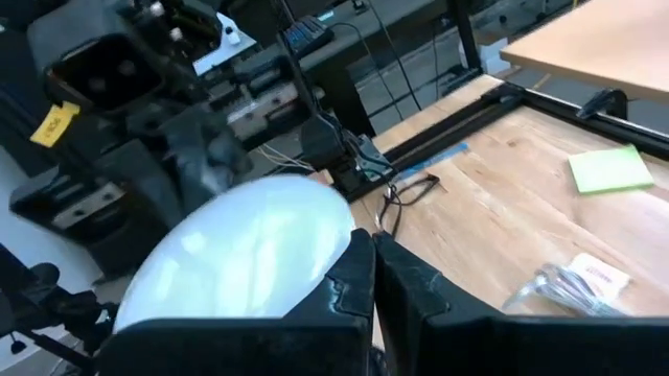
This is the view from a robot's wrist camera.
quick q: the point at (x=605, y=186) farther from cam than the point at (x=647, y=45)? Write 1 for yes and 0 for no.
0
Taking depth into account, what's the distance between the point at (x=474, y=235) and the point at (x=605, y=186)? Use inches. Digits only.
6.9
What's the depth to the point at (x=560, y=95)? Use inches. Digits only.
23.7
